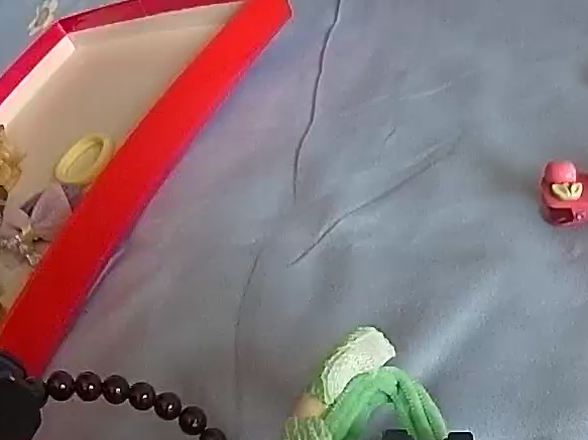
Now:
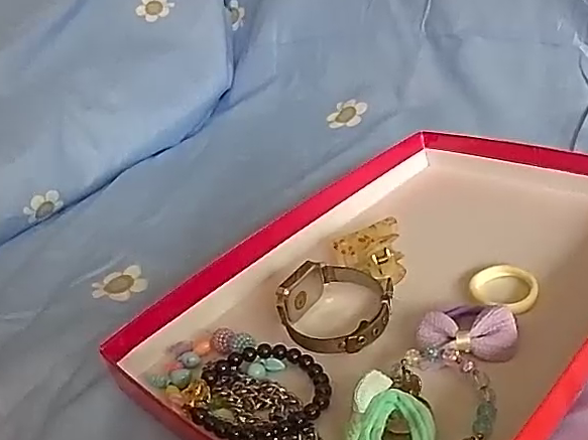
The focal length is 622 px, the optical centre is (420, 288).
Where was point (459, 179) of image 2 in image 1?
[100, 53]
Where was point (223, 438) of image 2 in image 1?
out of view
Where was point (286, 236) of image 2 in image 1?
out of view
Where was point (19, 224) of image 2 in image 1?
out of view
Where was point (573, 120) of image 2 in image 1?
out of view
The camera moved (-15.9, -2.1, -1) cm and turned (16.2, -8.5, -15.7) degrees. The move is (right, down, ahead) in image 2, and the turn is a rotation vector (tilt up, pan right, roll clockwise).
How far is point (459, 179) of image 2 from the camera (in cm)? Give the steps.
Match in image 1: (100, 53)
Lens distortion: too large to triangulate
Depth ≈ 43.8 cm
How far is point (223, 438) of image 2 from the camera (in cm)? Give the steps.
Match in image 1: out of view, so can't triangulate
Depth ≈ 26.3 cm
